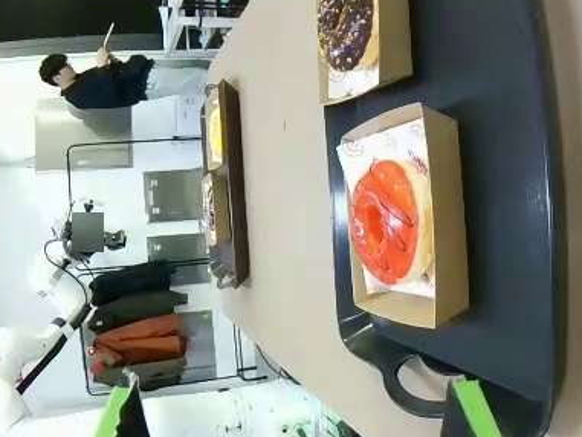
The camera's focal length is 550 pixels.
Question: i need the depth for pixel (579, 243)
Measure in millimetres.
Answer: 267

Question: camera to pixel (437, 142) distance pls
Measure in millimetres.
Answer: 353

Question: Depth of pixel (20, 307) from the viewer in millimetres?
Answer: 3955

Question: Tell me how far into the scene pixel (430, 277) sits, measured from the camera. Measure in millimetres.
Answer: 361

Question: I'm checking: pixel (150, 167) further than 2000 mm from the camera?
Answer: yep

